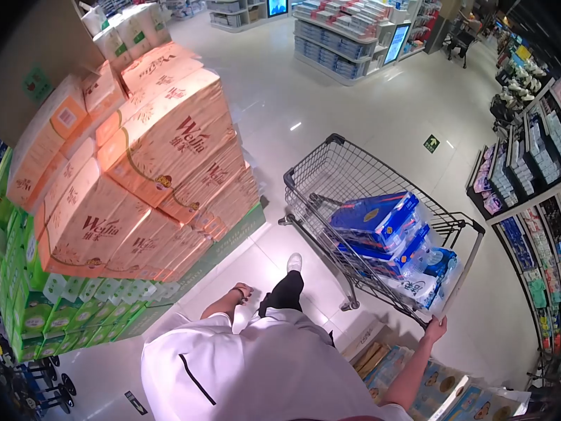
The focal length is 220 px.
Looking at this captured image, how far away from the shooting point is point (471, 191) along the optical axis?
5.122 ft

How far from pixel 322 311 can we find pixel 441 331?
1.00 metres

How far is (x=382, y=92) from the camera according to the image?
6.719ft

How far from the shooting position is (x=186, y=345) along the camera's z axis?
20.9cm

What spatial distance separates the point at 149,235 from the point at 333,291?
4.058 ft

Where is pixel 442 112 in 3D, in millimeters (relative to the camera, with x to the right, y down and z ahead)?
(1894, -1191, 1819)

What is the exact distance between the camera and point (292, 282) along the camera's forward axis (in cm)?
136.7

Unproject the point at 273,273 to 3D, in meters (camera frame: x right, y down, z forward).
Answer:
(-0.049, 0.442, 1.475)

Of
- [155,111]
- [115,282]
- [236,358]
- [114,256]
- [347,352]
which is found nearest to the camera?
[236,358]

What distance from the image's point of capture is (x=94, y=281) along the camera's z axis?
0.50 metres

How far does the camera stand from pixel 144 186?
0.47 m

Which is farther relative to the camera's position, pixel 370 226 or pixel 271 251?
pixel 271 251

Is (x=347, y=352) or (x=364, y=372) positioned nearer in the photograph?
(x=364, y=372)

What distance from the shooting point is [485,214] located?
1.50 metres

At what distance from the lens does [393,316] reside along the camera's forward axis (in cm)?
136.4

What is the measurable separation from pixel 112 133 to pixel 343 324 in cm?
166.8

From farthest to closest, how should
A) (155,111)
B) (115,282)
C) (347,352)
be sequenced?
1. (347,352)
2. (115,282)
3. (155,111)

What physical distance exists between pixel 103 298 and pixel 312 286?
126.9 cm

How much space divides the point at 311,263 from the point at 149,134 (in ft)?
4.26

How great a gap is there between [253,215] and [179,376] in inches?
46.57

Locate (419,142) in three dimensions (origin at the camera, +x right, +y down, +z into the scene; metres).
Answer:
(1.475, -0.746, 1.878)

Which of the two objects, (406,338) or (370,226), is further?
(406,338)

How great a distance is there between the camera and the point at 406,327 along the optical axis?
135.3 cm
